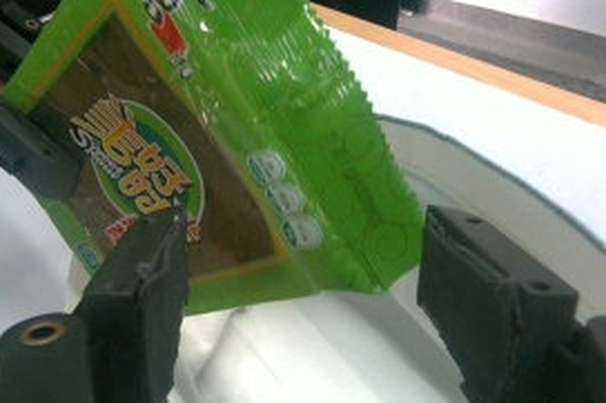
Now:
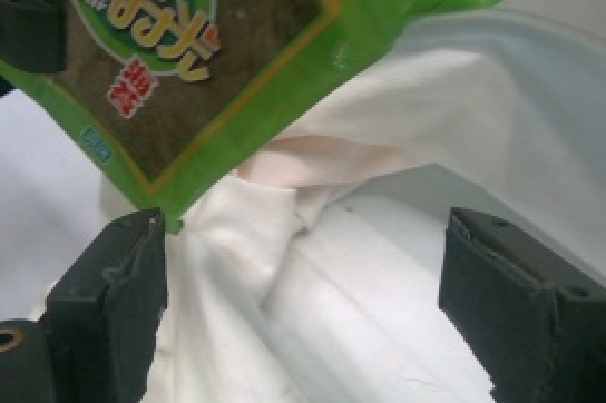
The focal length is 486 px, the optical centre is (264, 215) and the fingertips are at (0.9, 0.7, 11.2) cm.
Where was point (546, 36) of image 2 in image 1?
[435, 189]
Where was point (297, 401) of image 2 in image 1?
out of view
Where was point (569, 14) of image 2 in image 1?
[448, 180]
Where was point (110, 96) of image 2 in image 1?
[107, 231]
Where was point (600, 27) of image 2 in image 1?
[468, 196]
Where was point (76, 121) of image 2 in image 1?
[75, 234]
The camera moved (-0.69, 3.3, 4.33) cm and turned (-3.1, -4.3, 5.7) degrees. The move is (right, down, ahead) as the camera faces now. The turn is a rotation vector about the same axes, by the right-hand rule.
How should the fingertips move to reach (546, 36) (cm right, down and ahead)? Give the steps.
Match in image 1: (435, 189)
Lens distortion: small
Corrected for the turn = (435, 189) rotated by (3.1, 4.3, -5.7) degrees = (473, 142)
Disparity in y = 142 − 36 = 106 px
Pixels from centre = 142 − 215 = -73 px
Depth = (focal length × move down − pixels from centre × move ahead) ÷ disparity = (486 × 3.3 − (-73) × 4.33) ÷ 106 = (1603.8 − (-316.09)) ÷ 106 = 1919.89 ÷ 106 = 18.1 cm
Right of the camera = (x − centre x) × depth ÷ focal length = (546 − 264) × 18.1 ÷ 486 = 10.5 cm
Down from the camera = (y − centre y) × depth ÷ focal length = (36 − 215) × 18.1 ÷ 486 = -6.7 cm
From the fingertips = (right, down, depth) − fingertips = (10.5, -6.7, 18.1) − (0.9, 0.7, 11.2) = (9.6, -7.4, 6.9) cm
Between the fingers? no
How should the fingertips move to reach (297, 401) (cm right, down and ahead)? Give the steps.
Match in image 1: out of view, so can't triangulate
Depth ≈ 17.0 cm
Right of the camera = (x − centre x) × depth ÷ focal length = (297 − 264) × 17.0 ÷ 486 = 1.2 cm
Down from the camera = (y − centre y) × depth ÷ focal length = (401 − 215) × 17.0 ÷ 486 = 6.5 cm
From the fingertips = (right, down, depth) − fingertips = (1.2, 6.5, 17.0) − (0.9, 0.7, 11.2) = (0.3, 5.8, 5.8) cm
Between the fingers? no
